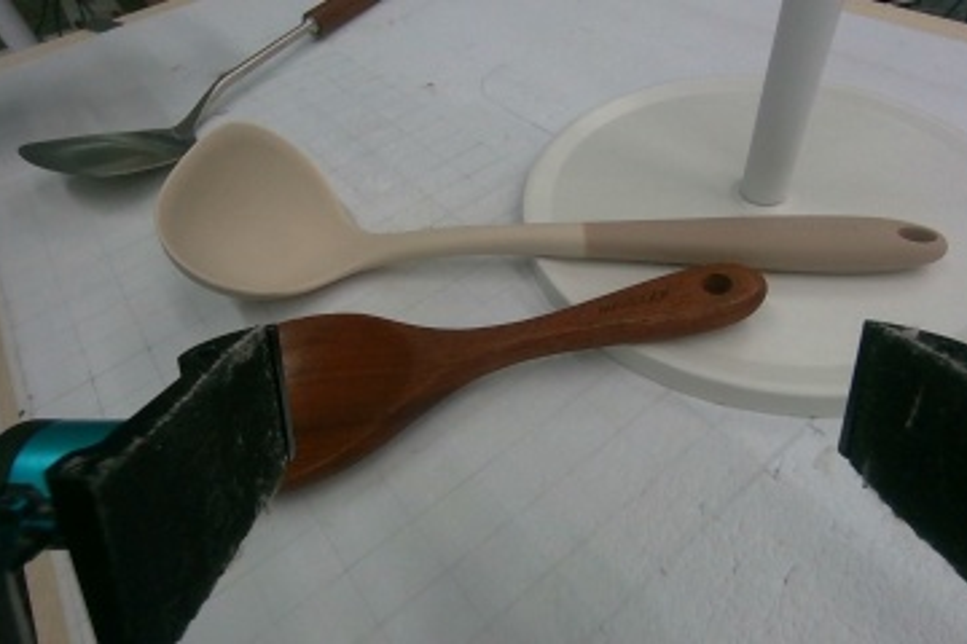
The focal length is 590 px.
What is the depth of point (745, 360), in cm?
19.6
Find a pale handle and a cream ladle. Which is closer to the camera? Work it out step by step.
Pale handle: pixel (785, 242), depth ≈ 21.3 cm
Cream ladle: pixel (259, 232), depth ≈ 24.9 cm
Depths: 21.3 < 24.9
Closer: pale handle
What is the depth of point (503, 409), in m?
0.207
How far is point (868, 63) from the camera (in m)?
0.336
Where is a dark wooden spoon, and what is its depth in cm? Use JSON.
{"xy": [374, 368], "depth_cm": 20.2}
